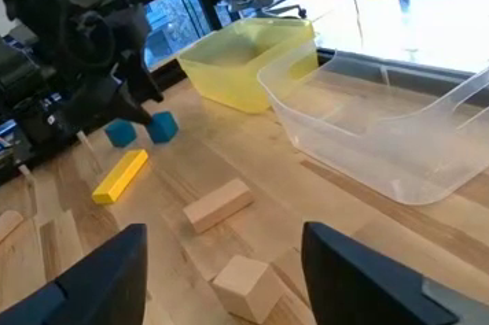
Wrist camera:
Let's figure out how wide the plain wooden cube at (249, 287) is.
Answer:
4.2 cm.
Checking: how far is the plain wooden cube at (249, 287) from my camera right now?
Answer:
28.6 cm.
